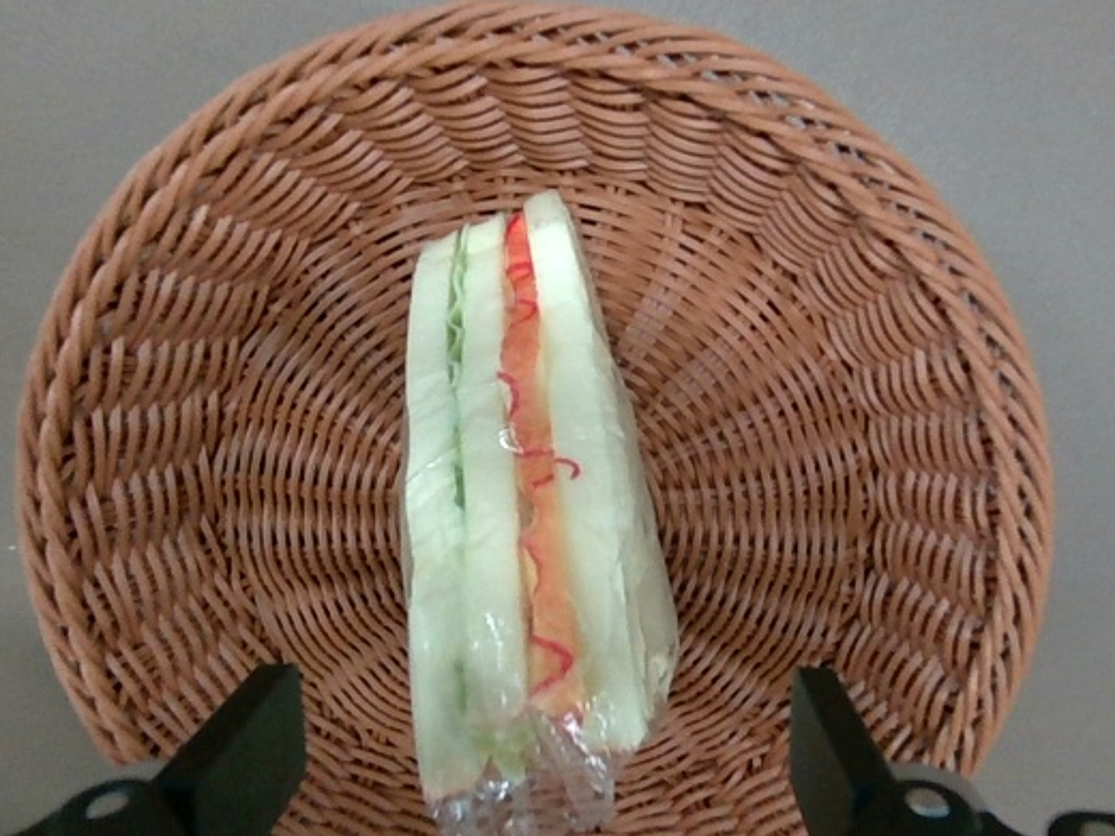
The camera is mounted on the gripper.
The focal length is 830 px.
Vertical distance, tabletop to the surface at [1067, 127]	0 cm
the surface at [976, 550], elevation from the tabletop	5 cm
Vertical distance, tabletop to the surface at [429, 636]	12 cm
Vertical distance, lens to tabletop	28 cm
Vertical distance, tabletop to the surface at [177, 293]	4 cm
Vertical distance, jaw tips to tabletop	13 cm
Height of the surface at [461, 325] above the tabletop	7 cm
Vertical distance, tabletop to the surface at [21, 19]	0 cm
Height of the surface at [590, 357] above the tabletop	7 cm
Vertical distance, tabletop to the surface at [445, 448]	9 cm
